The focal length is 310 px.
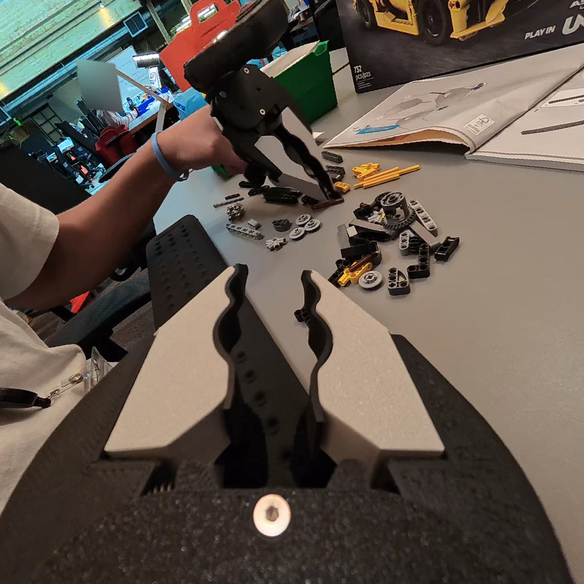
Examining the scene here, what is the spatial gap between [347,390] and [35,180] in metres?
1.61

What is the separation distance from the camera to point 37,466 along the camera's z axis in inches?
2.21

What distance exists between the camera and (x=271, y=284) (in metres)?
0.31

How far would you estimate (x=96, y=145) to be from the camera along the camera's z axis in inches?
105.60

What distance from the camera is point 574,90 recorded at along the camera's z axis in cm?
31.5

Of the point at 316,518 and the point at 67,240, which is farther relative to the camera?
the point at 67,240

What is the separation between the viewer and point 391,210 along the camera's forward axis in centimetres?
27.8

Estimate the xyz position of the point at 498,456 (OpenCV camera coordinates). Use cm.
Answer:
(4.2, 3.4, 6.3)

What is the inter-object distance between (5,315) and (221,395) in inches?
13.60

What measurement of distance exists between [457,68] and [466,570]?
0.61 meters

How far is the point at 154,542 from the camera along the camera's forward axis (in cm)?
4.4

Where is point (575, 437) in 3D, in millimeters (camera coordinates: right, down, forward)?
(125, 65, 139)

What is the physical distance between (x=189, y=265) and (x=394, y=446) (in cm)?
34.9

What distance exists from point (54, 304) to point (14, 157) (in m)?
1.23

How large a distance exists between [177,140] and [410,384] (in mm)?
397

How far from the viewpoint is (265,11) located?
24.0 centimetres

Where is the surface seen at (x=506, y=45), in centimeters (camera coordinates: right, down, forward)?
(27.8, -32.0, 42.9)

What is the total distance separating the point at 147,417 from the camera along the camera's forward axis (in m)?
0.07

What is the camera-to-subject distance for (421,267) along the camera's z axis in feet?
0.78

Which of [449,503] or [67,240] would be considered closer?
[449,503]
